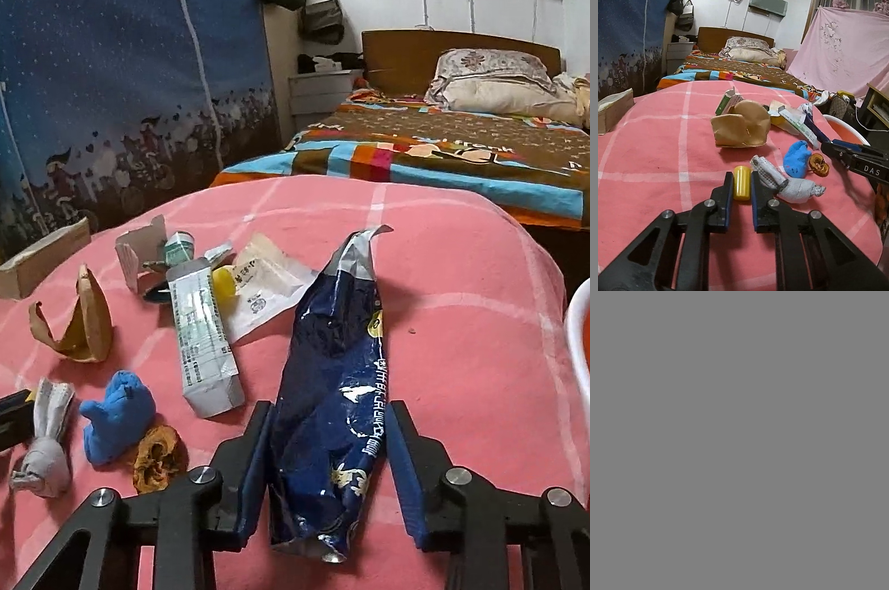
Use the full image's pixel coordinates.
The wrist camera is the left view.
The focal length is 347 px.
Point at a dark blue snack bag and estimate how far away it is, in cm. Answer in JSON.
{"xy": [335, 390], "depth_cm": 11.7}
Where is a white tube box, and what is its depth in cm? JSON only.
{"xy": [204, 334], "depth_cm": 12.9}
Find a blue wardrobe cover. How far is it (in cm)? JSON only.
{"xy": [106, 75], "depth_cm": 61.3}
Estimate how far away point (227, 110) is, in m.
1.17
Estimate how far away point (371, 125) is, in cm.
111.8
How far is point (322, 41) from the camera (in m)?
1.81
